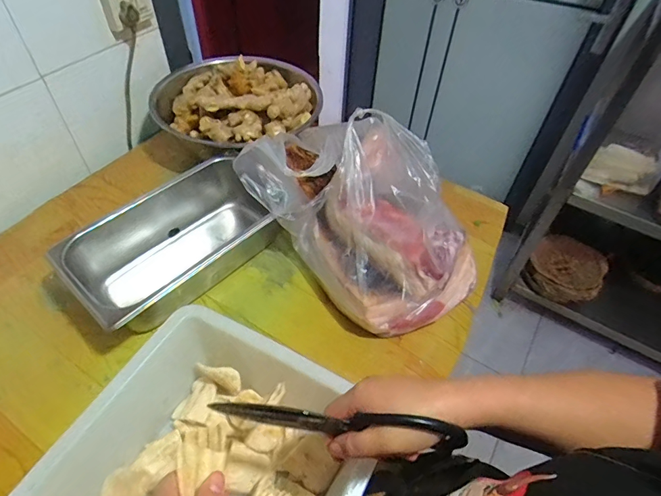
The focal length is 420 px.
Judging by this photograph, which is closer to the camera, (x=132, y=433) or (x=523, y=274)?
(x=132, y=433)

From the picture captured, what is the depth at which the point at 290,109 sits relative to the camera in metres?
0.79

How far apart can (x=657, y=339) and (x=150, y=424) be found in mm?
1794

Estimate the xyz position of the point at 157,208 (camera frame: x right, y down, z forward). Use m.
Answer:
(-0.275, -0.063, 0.662)

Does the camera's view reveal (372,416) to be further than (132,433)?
No

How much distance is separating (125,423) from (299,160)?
47.5cm

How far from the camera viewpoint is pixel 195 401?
0.52 metres

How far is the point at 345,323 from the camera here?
2.036ft

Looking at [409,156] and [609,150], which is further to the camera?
[609,150]

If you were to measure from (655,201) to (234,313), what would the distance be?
3.846ft

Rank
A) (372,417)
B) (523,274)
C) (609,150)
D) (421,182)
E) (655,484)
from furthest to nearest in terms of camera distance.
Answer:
(523,274) → (609,150) → (421,182) → (372,417) → (655,484)

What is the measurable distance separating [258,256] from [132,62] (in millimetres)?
481

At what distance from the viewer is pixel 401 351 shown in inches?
23.46

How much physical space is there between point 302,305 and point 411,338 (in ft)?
0.55

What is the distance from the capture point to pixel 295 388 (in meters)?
0.48

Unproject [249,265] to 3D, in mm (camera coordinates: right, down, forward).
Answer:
(-131, 29, 680)

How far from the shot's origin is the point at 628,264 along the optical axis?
1399 mm

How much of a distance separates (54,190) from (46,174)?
36mm

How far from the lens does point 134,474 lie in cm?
44.9

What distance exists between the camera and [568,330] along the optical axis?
154.3 cm

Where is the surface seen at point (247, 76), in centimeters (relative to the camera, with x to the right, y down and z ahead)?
(-16.3, -33.6, 81.5)

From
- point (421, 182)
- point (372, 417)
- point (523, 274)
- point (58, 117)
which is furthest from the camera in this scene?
point (523, 274)

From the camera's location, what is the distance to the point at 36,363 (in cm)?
55.6
